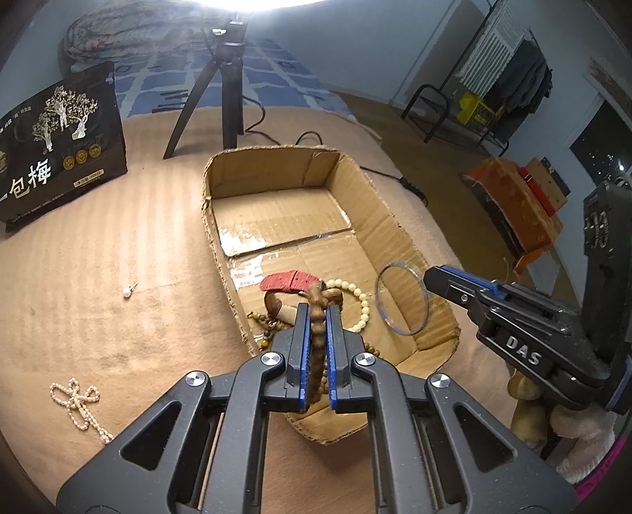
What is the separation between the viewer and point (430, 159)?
54.58 inches

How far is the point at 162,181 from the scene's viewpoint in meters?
0.254

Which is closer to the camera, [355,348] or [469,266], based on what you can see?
[355,348]

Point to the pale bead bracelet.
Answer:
(355, 294)

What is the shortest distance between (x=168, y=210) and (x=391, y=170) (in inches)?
15.41

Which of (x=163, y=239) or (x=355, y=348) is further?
(x=163, y=239)

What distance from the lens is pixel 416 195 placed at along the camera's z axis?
1.432ft

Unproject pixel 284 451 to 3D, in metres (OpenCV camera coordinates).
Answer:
(-0.027, 0.169, 0.151)

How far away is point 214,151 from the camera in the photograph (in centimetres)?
31.3

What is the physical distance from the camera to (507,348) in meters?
0.080

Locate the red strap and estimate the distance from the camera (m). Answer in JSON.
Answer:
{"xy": [290, 281], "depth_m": 0.174}

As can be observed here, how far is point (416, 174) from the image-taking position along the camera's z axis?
118.9 centimetres

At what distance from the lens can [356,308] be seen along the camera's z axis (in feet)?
0.793

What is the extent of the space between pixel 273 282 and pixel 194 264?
94 mm

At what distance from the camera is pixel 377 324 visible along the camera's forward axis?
0.238 metres

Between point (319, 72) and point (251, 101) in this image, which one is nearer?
point (251, 101)

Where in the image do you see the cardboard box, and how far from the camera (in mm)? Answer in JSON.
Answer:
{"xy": [272, 174], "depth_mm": 275}

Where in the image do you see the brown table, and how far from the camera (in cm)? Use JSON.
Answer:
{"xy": [118, 257], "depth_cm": 18.8}

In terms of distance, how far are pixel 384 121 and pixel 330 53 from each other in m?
0.626

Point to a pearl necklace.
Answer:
(77, 403)

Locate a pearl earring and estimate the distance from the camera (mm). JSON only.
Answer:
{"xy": [127, 293], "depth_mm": 172}

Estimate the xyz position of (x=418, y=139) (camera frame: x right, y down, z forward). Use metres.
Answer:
(0.731, -0.786, 1.513)

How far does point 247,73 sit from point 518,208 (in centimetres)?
154.7
